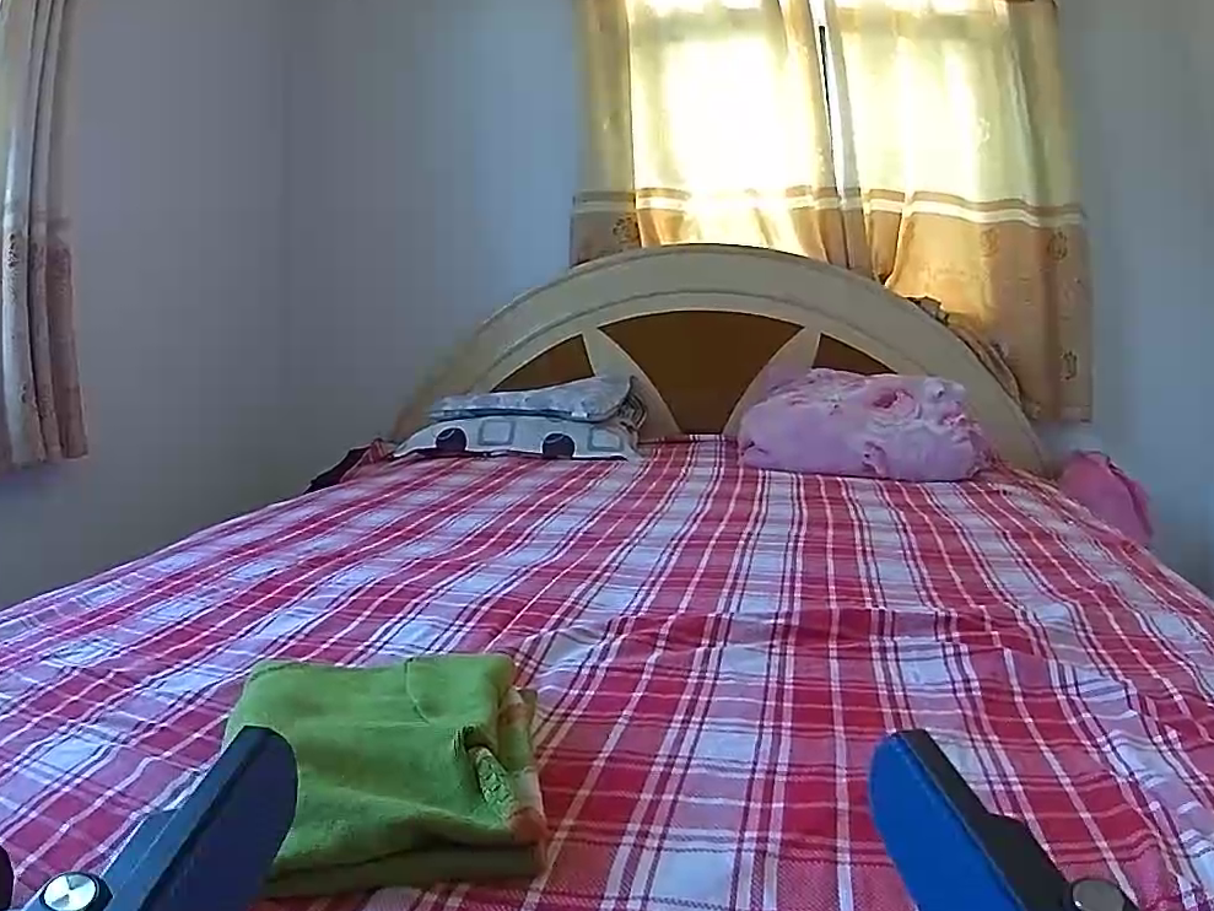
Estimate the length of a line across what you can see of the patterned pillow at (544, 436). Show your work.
Real size ≈ 57.1 cm
Endpoints: (412, 435), (635, 438)
Size in the image = √((635 − 412)² + (438 − 435)²) = 223 px
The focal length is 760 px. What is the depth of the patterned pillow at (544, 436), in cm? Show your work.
Distance = focal length × real size / size in the image = 760 × 57.1 / 223 = 194.6 cm
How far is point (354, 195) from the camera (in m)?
2.296
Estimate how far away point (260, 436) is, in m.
2.384
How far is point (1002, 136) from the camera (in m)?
1.676
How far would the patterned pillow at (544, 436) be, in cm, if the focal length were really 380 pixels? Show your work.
Distance = focal length × real size / size in the image = 380 × 57.1 / 223 = 97.3 cm
